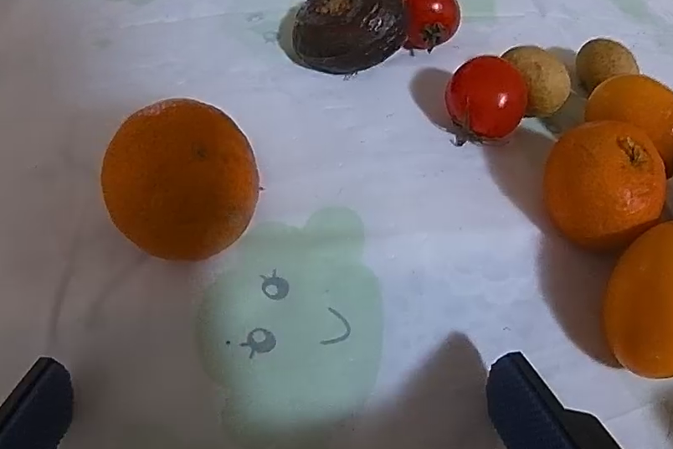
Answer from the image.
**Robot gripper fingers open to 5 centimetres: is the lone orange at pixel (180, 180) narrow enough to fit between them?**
yep

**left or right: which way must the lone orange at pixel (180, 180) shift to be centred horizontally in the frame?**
right

